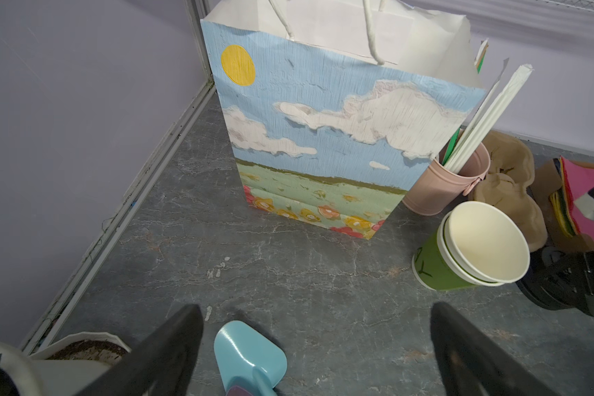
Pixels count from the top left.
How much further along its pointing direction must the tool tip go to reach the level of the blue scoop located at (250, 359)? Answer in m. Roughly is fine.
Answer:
roughly 0.10 metres
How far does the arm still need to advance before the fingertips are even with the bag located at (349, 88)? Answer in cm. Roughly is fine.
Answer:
roughly 13 centimetres
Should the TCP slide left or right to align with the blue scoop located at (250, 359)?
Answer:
left
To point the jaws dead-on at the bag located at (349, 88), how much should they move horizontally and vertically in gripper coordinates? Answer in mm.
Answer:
right by 32 millimetres, up by 71 millimetres
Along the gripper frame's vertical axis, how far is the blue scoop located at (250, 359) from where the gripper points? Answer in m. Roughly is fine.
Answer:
down by 0.21 metres
